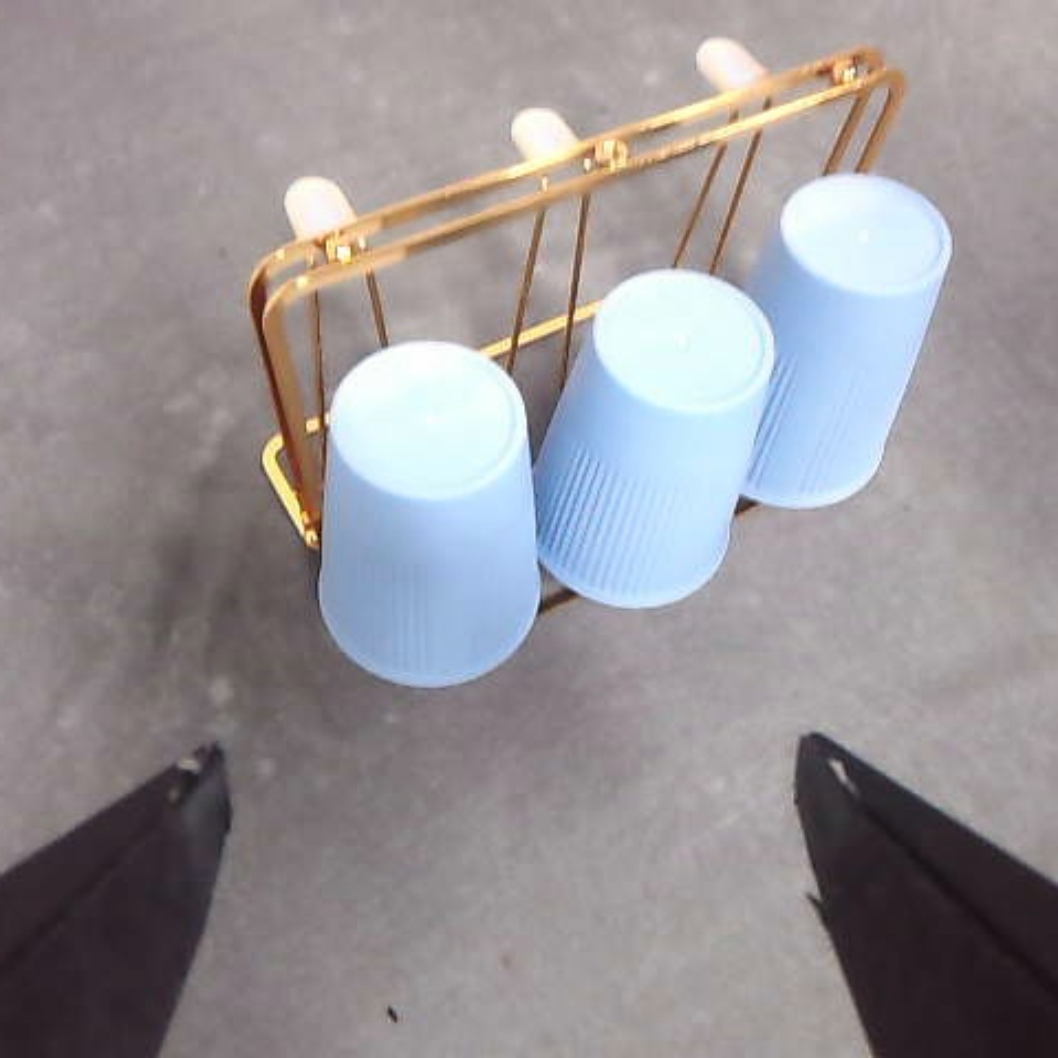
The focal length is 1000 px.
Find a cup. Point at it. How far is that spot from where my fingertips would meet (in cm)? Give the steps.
Where the fingertips would meet: at (522, 770), depth: about 12.3 cm
Cup: at (433, 583), depth: about 29.2 cm
Ahead = object depth - fingertip depth = 29.2 - 12.3 = 16.9 cm
Right of the fingertips: about -2.5 cm
Down from the fingertips: about -1.4 cm
Straight-line distance = sqrt(ahead^2 + right^2 + down^2) = sqrt(16.9^2 + (-2.5)^2 + (-1.4)^2) = 17.1 cm
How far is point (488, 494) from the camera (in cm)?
27.5
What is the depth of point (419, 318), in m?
0.486
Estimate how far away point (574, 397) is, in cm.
30.2
